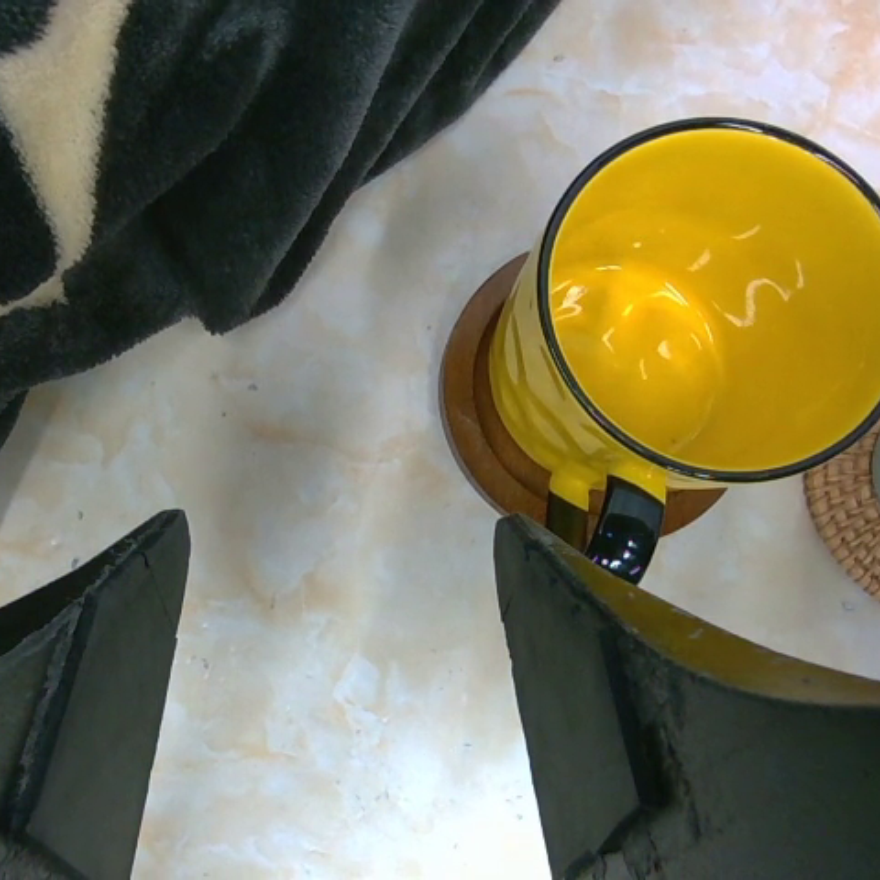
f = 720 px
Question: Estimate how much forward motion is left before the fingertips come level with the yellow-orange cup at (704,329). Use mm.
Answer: 103 mm

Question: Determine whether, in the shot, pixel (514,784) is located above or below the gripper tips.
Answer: below

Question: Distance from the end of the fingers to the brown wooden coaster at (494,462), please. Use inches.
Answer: 4.3 in

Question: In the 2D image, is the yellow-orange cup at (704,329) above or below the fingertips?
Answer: above

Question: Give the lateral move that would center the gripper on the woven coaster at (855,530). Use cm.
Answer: right by 17.9 cm

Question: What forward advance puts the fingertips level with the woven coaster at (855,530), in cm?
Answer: 5.5 cm

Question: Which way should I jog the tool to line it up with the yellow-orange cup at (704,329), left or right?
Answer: right

